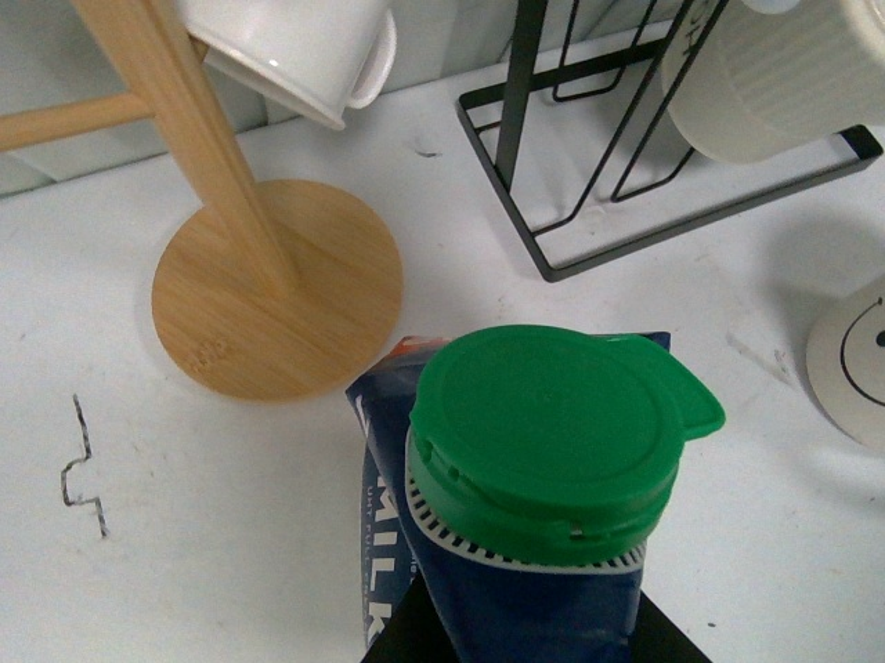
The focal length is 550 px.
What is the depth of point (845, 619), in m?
0.244
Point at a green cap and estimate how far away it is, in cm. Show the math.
Pixel: (551, 431)
Edges: (412, 432), (679, 458)
Apparent span = √((679 - 412)² + (458 - 432)²) = 268 px
True span ≈ 3.0 cm
Depth = focal length × true span / apparent span = 550 × 3.0 / 268 = 6.2 cm
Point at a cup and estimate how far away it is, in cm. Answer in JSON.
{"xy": [318, 55], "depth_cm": 16.9}
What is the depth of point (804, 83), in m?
0.189
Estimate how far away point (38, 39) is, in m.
0.217
